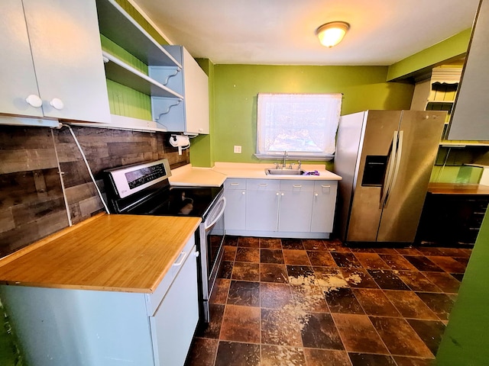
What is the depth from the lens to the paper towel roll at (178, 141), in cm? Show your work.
Edge pixels: (169, 141), (189, 141)
Real span across the line of sight ≈ 21.5 cm
Span in the image = 189 - 169 = 20 px
Focal length ≈ 190 px
Depth = focal length × real span / span in the image = 190 × 21.5 / 20 = 204.2 cm
